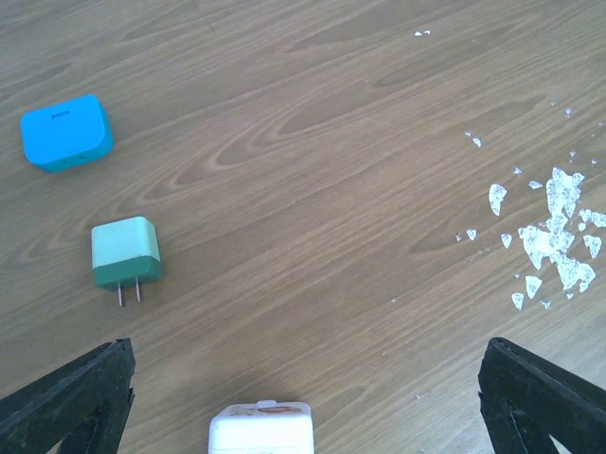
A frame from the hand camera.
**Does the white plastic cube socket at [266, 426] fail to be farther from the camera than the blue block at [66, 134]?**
yes

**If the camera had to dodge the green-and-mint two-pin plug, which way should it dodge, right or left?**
right

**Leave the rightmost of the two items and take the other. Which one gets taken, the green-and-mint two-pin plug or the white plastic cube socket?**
the green-and-mint two-pin plug

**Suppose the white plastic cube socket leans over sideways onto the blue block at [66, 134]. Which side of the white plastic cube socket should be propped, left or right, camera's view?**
left

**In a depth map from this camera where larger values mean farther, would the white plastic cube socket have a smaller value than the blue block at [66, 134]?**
yes

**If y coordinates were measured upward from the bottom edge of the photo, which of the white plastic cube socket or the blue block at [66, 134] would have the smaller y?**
the white plastic cube socket

